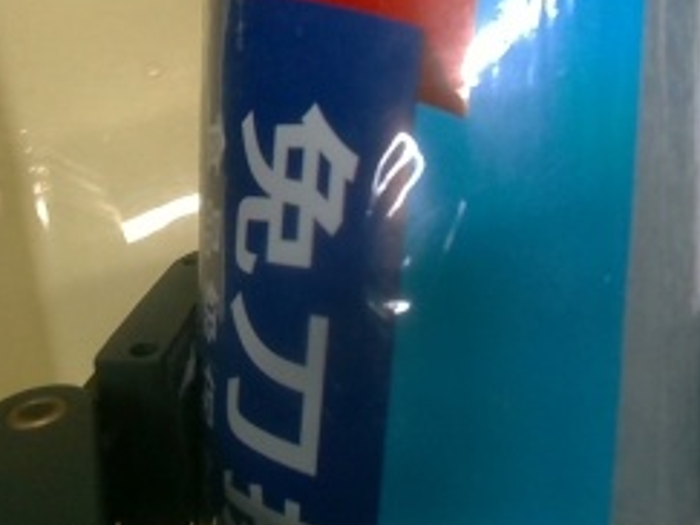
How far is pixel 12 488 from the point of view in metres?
0.06

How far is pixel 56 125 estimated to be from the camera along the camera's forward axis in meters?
0.29

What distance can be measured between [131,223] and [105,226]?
0.01 metres

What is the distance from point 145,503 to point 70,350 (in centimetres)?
24.0

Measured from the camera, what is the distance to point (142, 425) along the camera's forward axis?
0.239 feet

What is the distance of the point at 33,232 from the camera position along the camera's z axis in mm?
289

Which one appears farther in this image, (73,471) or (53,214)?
(53,214)

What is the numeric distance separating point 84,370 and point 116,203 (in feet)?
0.26

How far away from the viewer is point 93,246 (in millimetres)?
294

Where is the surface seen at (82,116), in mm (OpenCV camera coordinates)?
(-126, -68, 294)

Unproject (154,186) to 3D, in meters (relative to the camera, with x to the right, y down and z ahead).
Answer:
(-0.093, -0.036, 0.298)

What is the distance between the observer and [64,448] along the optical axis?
63 millimetres

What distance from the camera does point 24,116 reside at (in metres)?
0.29

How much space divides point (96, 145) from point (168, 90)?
0.04 meters

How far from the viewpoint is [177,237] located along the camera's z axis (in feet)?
0.98

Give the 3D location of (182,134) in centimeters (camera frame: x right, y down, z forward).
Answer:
(-8.0, -6.2, 30.0)

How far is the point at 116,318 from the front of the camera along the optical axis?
0.29 metres

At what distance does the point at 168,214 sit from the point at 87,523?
25.7cm

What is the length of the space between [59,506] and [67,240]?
0.26 metres
